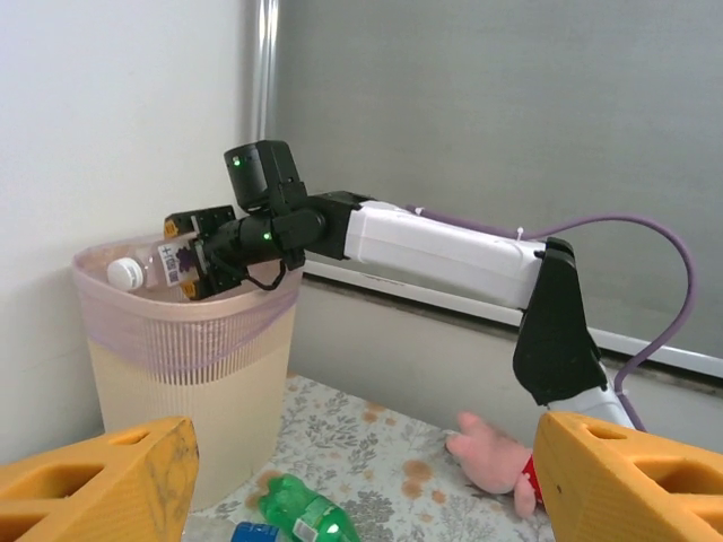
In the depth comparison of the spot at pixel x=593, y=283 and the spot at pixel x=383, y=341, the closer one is the spot at pixel x=593, y=283.
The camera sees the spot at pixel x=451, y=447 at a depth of 25.8 in.
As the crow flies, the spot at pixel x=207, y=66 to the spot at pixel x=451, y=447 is 29.9 in.
